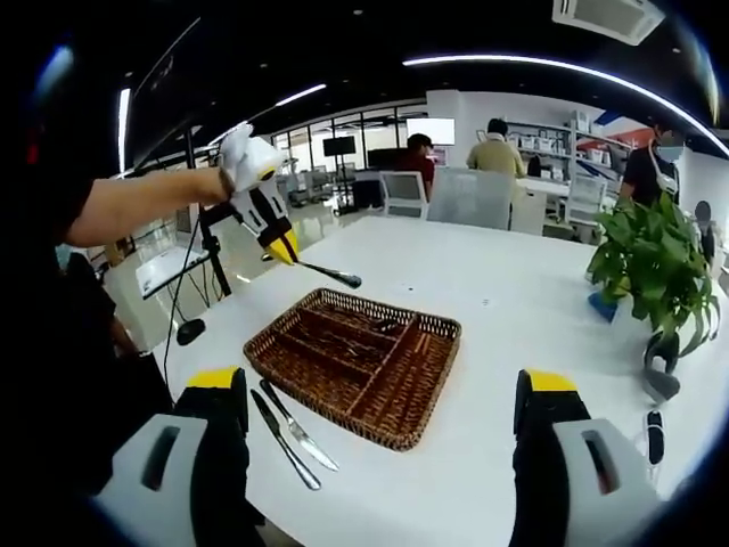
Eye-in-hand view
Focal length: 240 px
The camera sees the point at x=265, y=238 at a depth of 1.0 feet.
The scene depth at the white table @ x=513, y=331 is 1.5 feet.
From the camera's viewpoint, the farther of the point at x=350, y=463 and the point at x=302, y=181 is the point at x=302, y=181.
In the depth comparison of the point at x=342, y=207 and the point at x=505, y=403, the closer one is the point at x=505, y=403.
The z-distance from the camera to the point at x=197, y=123 is 11.8 feet.
As far as I can tell, the point at x=329, y=152 is 13.3 feet from the camera.
The 3D distance between the point at x=197, y=123 and the point at x=342, y=207 comes to 13.7 feet.
